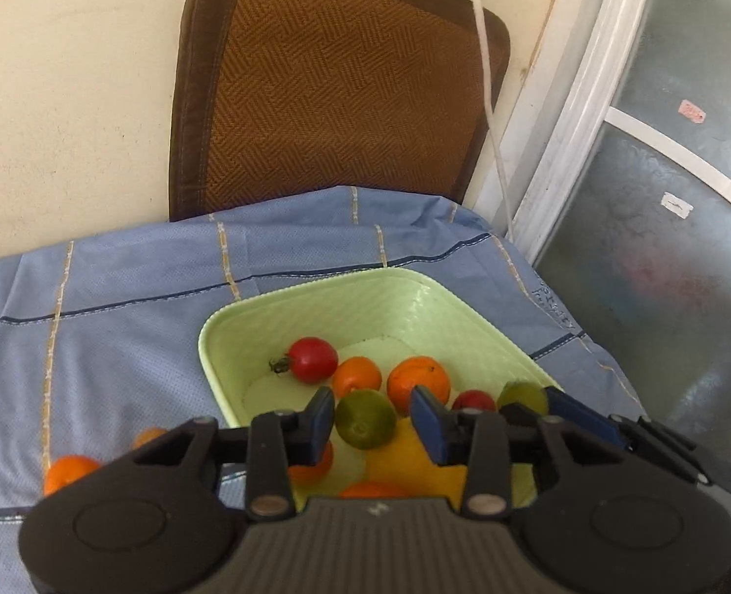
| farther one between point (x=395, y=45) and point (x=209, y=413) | point (x=395, y=45) |
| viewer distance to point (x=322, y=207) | 15 inches |
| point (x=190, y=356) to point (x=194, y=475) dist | 7 inches |
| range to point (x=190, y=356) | 9 inches |
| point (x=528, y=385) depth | 7 inches |
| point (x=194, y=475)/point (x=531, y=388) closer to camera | point (x=194, y=475) |
